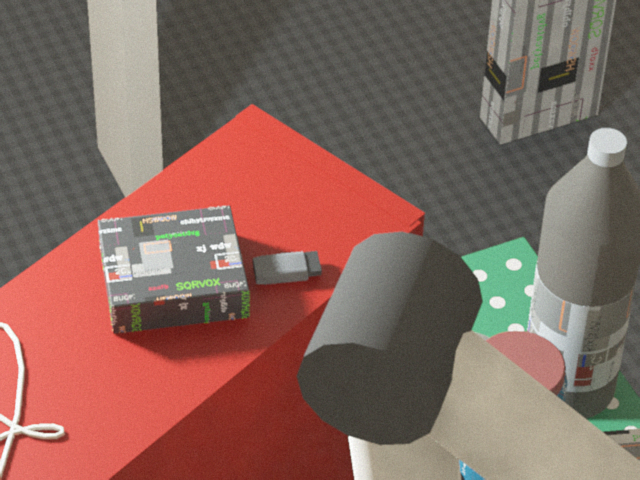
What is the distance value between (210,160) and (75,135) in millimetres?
2112

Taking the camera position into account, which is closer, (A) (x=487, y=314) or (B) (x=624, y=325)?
(B) (x=624, y=325)

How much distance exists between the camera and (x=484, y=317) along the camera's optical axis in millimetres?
2042

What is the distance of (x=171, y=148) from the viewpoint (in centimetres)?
353.7

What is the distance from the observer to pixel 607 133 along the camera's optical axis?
5.804 feet

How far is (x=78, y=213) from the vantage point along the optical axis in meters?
3.428

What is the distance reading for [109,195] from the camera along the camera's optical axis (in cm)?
345.8

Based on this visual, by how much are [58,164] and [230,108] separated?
0.313m

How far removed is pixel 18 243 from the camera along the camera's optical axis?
3.378 m

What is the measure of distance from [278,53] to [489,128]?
403 mm

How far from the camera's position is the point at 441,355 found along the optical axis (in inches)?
45.56

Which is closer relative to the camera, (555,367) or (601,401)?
(555,367)

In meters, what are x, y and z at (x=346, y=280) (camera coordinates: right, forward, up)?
(0.015, 1.189, -0.023)

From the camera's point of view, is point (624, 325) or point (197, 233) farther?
point (624, 325)

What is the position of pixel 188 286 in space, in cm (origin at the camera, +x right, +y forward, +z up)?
(-8.3, 135.2, -2.9)

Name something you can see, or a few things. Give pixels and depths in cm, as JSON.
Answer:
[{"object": "plug", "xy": [286, 267], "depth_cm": 138.8}, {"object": "box", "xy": [173, 269], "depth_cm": 136.2}]

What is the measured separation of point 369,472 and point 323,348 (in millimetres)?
120

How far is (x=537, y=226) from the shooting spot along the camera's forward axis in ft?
11.258
